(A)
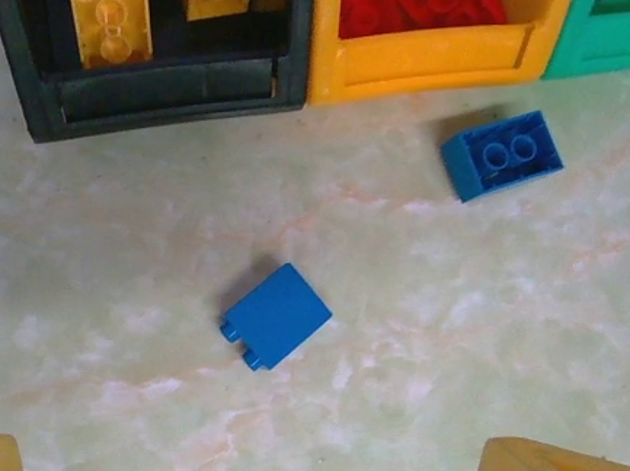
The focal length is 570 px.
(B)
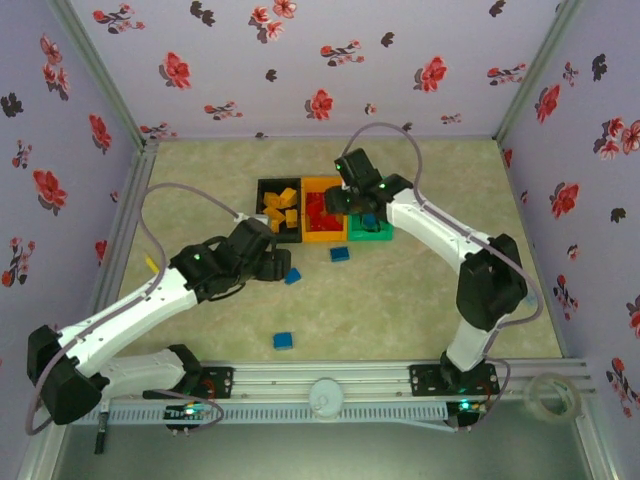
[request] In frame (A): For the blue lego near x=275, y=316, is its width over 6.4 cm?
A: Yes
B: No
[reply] B
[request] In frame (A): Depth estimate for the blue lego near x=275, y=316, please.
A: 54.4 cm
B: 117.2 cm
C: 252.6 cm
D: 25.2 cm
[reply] D
